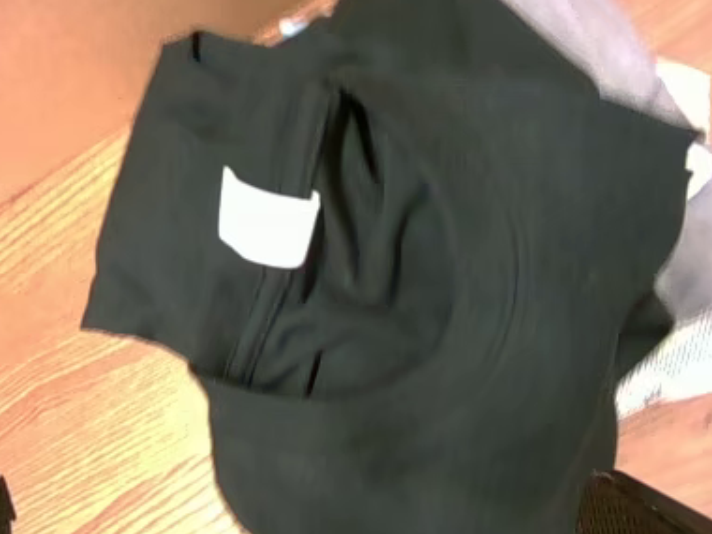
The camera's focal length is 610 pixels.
Is point (x=38, y=111) less than 230mm out from the lens? No
Figure out whether point (x=32, y=94) or point (x=489, y=473) is nearer the camera. Should be point (x=489, y=473).
closer to camera: point (x=193, y=252) or point (x=81, y=458)? Point (x=193, y=252) sits closer.
Would you say point (x=499, y=340) lies more than 180mm from where the camera is? Yes
What's the camera depth reading for point (x=497, y=214)? Roughly 268mm.
